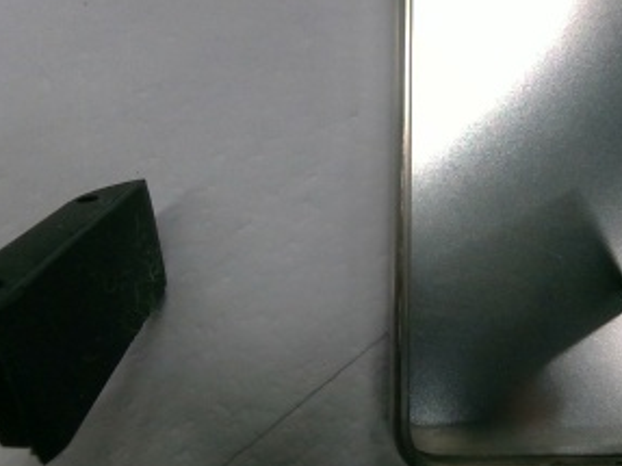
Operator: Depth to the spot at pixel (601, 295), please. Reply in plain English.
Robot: I'd say 9.0 centimeters.
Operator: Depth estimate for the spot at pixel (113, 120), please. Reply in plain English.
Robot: About 10.2 centimeters.
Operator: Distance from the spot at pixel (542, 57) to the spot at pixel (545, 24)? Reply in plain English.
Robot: Roughly 0.8 centimeters.
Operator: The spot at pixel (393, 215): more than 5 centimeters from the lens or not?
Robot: Yes
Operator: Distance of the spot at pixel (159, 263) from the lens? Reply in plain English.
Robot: The camera is 8.6 centimeters from the spot at pixel (159, 263).
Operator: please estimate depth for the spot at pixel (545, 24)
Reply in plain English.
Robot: Somewhere near 9.8 centimeters.
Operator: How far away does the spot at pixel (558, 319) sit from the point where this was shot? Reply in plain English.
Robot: Depth: 9.0 centimeters.
